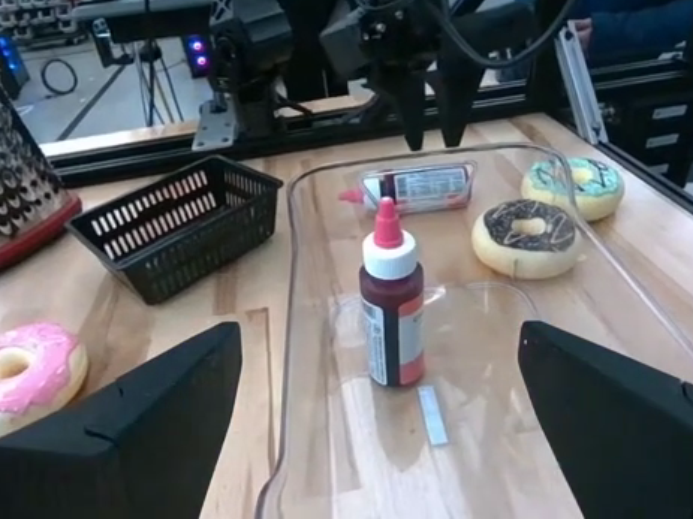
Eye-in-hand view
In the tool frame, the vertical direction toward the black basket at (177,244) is down.
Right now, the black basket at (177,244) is 29 centimeters from the gripper tips.
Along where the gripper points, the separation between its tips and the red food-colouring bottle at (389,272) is 13 centimeters.
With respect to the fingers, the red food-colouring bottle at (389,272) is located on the right.
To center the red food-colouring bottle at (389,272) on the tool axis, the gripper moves 1 centimeter to the right and 4 centimeters down.
